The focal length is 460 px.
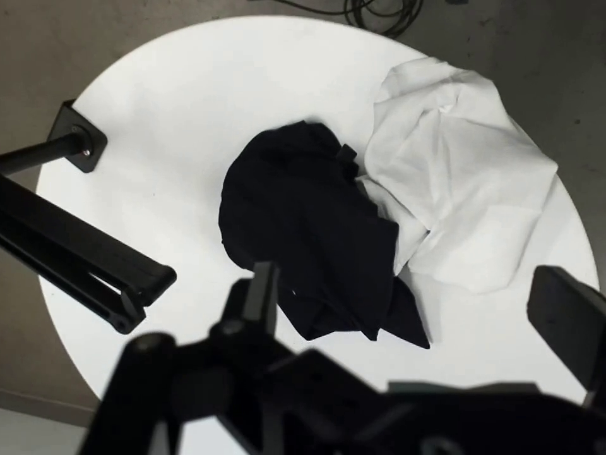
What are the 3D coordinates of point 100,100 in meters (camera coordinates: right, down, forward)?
(-0.304, -0.191, 0.702)

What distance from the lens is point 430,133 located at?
20.94 inches

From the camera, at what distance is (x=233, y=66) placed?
2.037 ft

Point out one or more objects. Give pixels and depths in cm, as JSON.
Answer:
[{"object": "white cloth", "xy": [464, 163], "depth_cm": 51.6}, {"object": "dark cloth", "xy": [314, 228], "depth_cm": 57.6}]

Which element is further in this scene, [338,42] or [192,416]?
[338,42]

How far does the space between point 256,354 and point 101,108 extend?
701 millimetres

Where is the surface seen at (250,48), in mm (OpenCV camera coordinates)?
(-68, -234, 605)

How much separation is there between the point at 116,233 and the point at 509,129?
2.052ft

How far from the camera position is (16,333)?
2510mm

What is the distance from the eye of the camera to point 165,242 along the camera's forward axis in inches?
30.28

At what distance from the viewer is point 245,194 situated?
0.601 m

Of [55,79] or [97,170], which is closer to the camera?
[97,170]

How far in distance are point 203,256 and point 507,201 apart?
1.532 feet

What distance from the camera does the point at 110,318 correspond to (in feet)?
1.641

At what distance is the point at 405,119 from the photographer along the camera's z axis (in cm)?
53.2

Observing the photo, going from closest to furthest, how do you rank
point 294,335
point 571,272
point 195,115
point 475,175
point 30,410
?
point 475,175 < point 571,272 < point 195,115 < point 294,335 < point 30,410

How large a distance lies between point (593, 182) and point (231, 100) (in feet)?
3.621

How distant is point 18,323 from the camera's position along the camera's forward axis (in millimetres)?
2472
